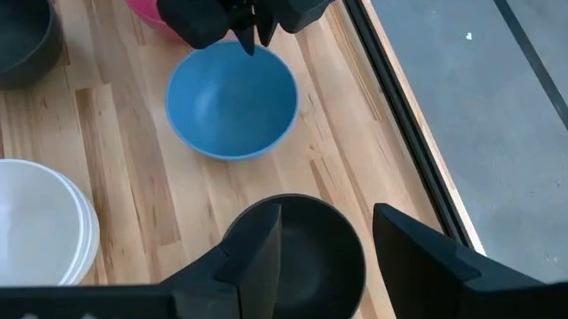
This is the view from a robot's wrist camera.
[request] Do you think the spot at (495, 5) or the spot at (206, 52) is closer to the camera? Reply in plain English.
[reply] The spot at (206, 52) is closer to the camera.
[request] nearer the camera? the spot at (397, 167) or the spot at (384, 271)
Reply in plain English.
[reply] The spot at (384, 271) sits closer.
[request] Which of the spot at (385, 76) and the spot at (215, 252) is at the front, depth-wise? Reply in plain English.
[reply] The spot at (215, 252) is closer to the camera.
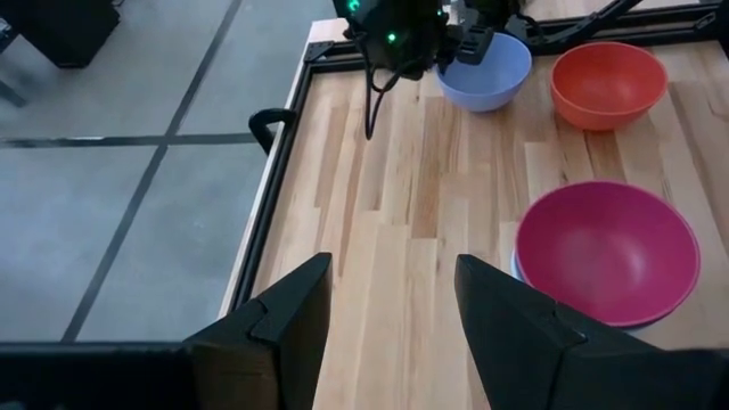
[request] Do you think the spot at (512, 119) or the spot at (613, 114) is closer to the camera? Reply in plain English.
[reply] The spot at (613, 114) is closer to the camera.
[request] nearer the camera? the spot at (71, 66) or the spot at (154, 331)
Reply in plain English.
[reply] The spot at (154, 331) sits closer.
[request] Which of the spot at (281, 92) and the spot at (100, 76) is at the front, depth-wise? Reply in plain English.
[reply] The spot at (281, 92) is closer to the camera.
